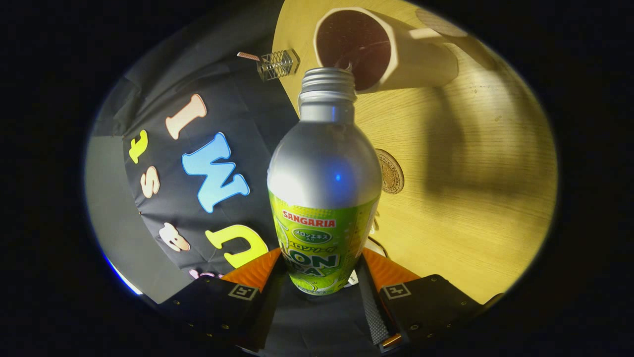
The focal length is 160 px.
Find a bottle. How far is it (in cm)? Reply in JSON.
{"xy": [324, 169], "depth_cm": 6.9}
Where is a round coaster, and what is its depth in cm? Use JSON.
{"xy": [390, 167], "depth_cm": 29.9}
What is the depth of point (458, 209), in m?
0.186
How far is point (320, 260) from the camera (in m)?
0.094
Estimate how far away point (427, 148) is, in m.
0.201
